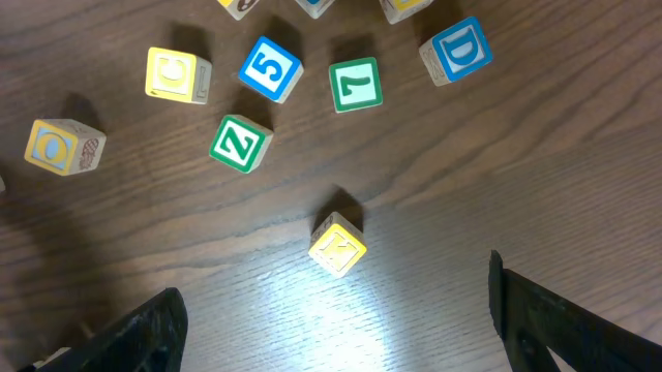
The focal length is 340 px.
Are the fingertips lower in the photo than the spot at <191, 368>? No.
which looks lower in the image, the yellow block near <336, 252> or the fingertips The fingertips are lower in the image.
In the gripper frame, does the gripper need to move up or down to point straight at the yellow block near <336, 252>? It's down in the gripper's frame.
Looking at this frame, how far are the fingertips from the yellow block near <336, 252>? About 0.140 m from the yellow block near <336, 252>.
